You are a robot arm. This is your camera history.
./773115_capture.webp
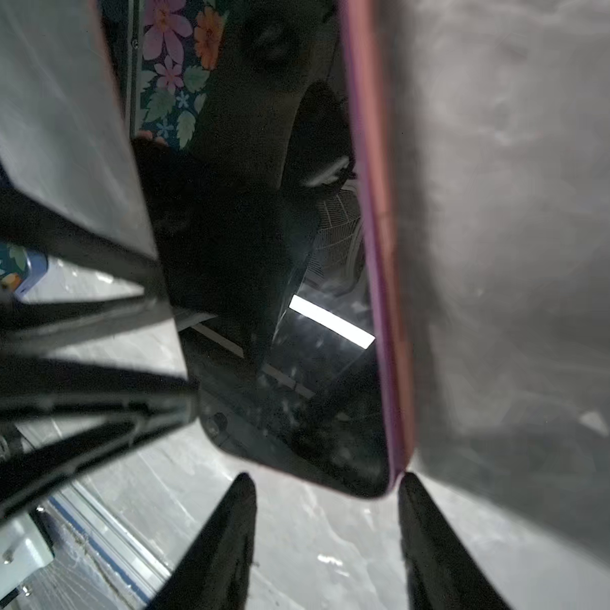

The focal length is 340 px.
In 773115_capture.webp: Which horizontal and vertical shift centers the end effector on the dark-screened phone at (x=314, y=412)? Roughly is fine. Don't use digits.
left: zero millimetres, up: six millimetres
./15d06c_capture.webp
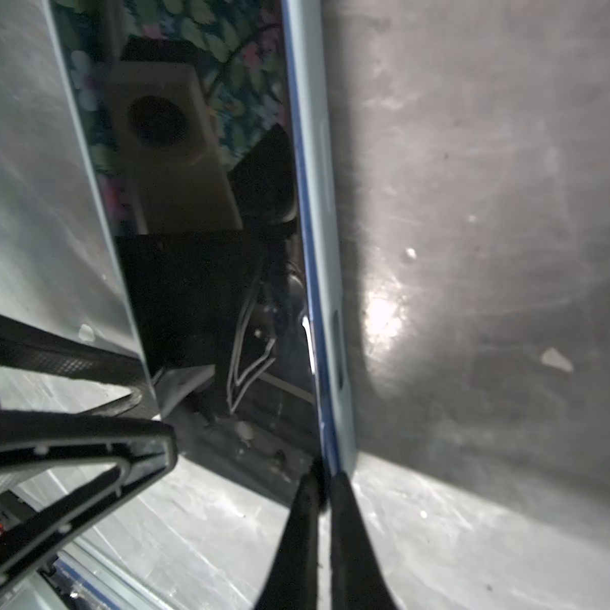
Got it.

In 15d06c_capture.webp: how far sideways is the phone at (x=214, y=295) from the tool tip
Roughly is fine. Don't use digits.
left: thirty millimetres
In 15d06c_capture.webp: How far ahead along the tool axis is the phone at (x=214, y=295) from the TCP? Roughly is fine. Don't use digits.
twenty-nine millimetres
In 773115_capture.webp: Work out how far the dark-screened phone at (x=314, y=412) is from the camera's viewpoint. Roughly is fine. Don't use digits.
one hundred eleven millimetres
